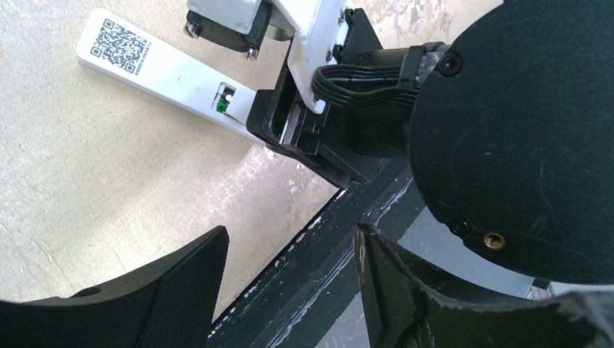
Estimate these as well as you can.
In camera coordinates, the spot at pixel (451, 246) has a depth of 46.6 centimetres.
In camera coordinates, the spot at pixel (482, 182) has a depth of 6.5 centimetres.
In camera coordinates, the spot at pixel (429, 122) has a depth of 6.8 centimetres.
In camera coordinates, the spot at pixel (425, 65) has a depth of 12.6 centimetres.
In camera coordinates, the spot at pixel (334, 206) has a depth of 34.1 centimetres.
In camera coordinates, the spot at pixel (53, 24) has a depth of 19.7 centimetres.
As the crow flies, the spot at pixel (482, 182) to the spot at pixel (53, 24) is 26.0 centimetres.
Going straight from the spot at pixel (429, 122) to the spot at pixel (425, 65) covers 7.0 centimetres.
